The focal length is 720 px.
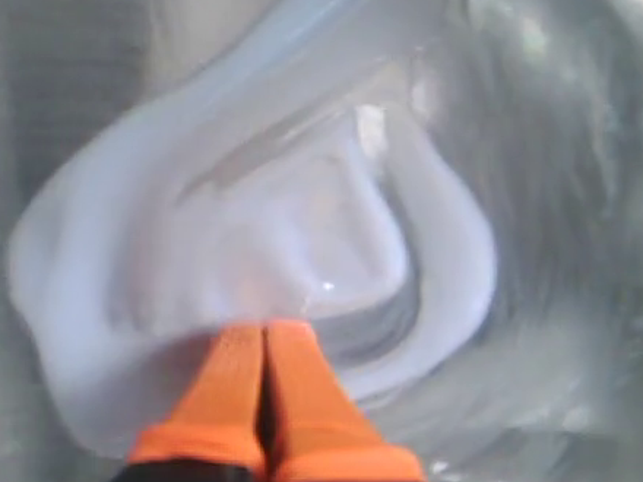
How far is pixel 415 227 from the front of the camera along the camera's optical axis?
0.123 m

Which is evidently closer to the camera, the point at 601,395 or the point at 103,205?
the point at 103,205

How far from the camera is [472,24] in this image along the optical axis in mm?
117

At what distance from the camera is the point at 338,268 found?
0.393 ft

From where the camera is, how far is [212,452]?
0.260 ft

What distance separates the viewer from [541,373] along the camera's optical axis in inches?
5.52

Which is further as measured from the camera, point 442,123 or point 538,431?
point 538,431

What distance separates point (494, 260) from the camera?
5.18 inches

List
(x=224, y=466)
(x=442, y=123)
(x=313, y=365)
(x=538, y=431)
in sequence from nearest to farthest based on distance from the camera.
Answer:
(x=224, y=466) → (x=313, y=365) → (x=442, y=123) → (x=538, y=431)

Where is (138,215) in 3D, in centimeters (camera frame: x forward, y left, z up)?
(10.9, 2.8, 0.4)

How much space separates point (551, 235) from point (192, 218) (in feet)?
0.214

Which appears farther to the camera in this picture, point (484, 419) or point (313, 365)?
point (484, 419)

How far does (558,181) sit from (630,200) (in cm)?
1.5

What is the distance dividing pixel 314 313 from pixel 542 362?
47mm

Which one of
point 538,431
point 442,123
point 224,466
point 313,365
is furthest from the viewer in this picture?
point 538,431

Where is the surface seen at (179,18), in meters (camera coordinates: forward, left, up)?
(0.104, 0.021, 0.033)

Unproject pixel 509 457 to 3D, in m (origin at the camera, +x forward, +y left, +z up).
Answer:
(0.141, -0.034, -0.040)

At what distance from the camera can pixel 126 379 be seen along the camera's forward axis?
115 millimetres

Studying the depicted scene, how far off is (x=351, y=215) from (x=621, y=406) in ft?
0.223

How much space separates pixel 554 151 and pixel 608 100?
12 mm

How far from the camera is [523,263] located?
0.134 metres

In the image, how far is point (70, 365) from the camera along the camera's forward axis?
0.365ft

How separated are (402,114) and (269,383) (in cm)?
4.9
